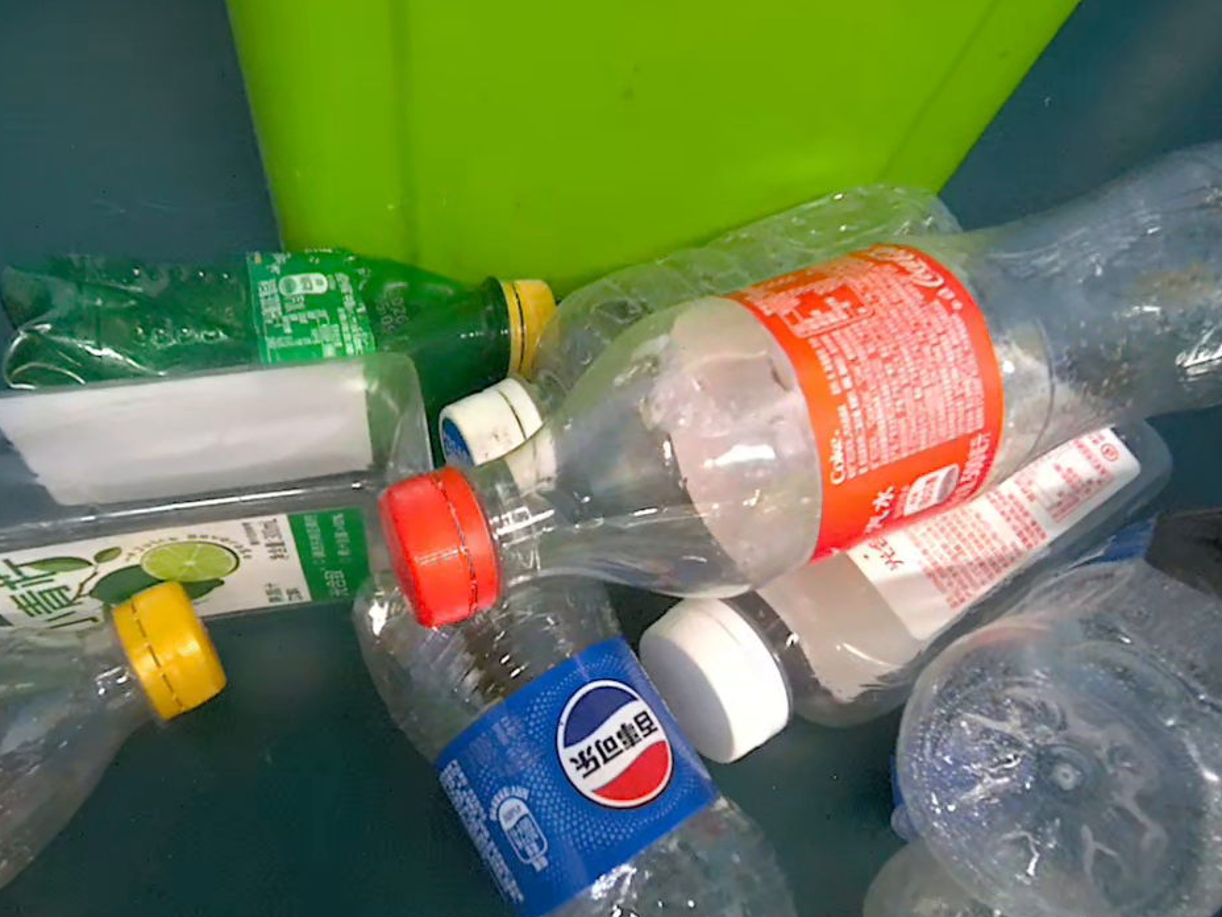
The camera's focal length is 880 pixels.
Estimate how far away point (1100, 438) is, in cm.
24.3
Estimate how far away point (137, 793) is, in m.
0.23
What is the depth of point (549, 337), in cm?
25.2
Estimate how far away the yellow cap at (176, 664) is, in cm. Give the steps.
Actual span ~ 2.8 cm
Edges: (141, 593), (197, 705)
Span in the image = sqrt((197 - 141)**2 + (705 - 593)**2) = 125 px
Depth = focal length * actual span / span in the image = 880 * 2.8 / 125 = 19.7 cm
